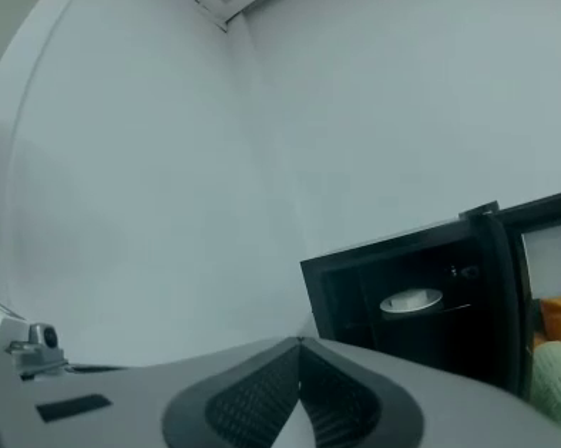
<question>Given 10 centimetres, is the surface at <507, 224> nearer the camera than that? Return a boolean.</question>
<answer>false</answer>
<question>The surface at <389, 187> vs the surface at <356, 320>: is the first one nearer the camera? Return a boolean.</question>
<answer>false</answer>
<question>Is the surface at <390, 130> set back farther from the camera than the surface at <335, 309>? Return a boolean.</question>
<answer>true</answer>
<question>For this image, is the surface at <419, 295> less than 25 centimetres away from the camera? Return a boolean.</question>
<answer>false</answer>
<question>I'd like the distance from the camera to the surface at <346, 157>. Answer in centimeters. Just the number.</question>
<answer>91.7</answer>
<question>How far do you reckon the surface at <389, 187> is from the surface at <346, 157>? Answer in centimeters. Just the number.</question>
<answer>23.5</answer>
